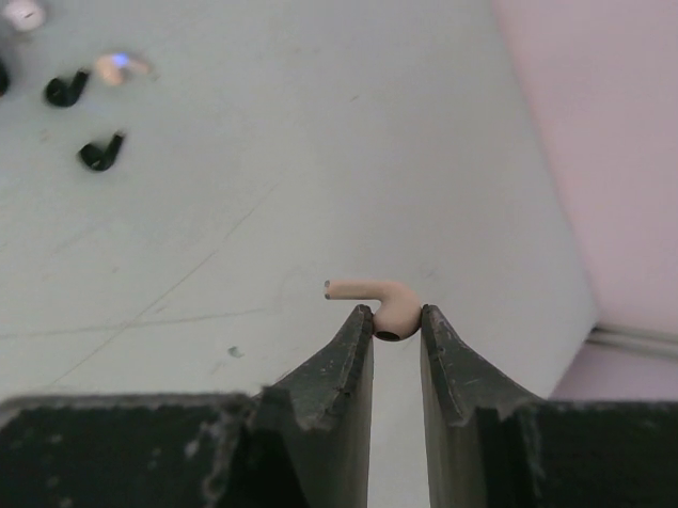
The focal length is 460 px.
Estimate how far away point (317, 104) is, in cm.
38.9
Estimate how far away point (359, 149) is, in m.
0.418
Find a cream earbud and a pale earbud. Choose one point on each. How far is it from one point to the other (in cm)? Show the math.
Cream earbud: pixel (398, 314), depth ≈ 13.7 cm
Pale earbud: pixel (112, 63), depth ≈ 28.5 cm
Difference across the image ≈ 22.6 cm
Depth difference = 28.5 − 13.7 = 14.8 cm
Distance = √(difference across the image² + depth difference²) = √(22.6² + 14.8²) = 27.0 cm
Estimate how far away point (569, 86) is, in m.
0.536
